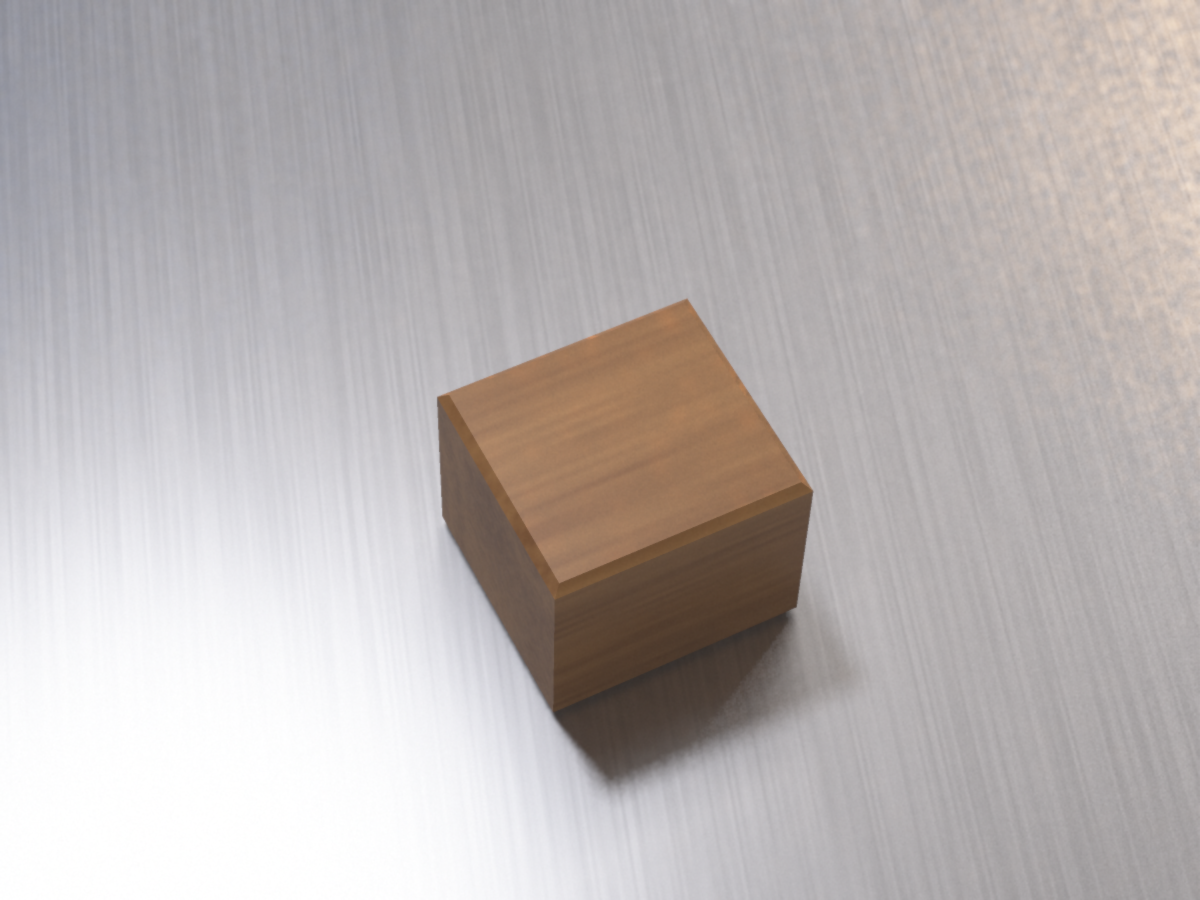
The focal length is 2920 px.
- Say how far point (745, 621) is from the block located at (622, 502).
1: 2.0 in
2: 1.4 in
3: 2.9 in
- 2: 1.4 in
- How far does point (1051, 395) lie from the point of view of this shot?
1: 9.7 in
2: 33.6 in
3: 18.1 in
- 3: 18.1 in
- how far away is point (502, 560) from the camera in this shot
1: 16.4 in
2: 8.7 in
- 1: 16.4 in
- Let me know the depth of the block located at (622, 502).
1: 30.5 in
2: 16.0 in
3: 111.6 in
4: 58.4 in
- 2: 16.0 in
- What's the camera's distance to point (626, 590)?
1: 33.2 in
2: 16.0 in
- 2: 16.0 in
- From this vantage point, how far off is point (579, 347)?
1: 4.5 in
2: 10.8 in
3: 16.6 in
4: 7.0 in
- 3: 16.6 in
